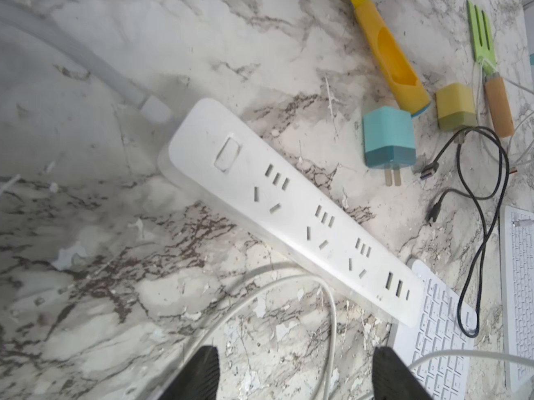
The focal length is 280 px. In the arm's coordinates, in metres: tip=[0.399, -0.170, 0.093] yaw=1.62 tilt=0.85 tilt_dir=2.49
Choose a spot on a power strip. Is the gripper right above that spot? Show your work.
Power strip: at (292, 210)
Where the gripper would land: (213, 312)
Error right in the picture: about 0.035 m
Error up in the picture: about 0.055 m
Picture right, in the arm's axes = (cos(yaw), sin(yaw)) = (cos(1.62), sin(1.62)) = (-0.049, 0.999)
Picture up, in the arm's axes = (-sin(yaw), cos(yaw)) = (-0.999, -0.049)
Move = error right * picture right + error up * picture up = 0.035 * (-0.049, 0.999) + 0.055 * (-0.999, -0.049) = (-0.057, 0.032) m
New position = tip + move = (0.399, -0.170) + (-0.057, 0.032) = (0.342, -0.138) m
Distance to move = sqrt((-0.057)^2 + 0.032^2) = 0.065 m
Lined up (within 0.02 m)? 0.065 >= 0.02, so no
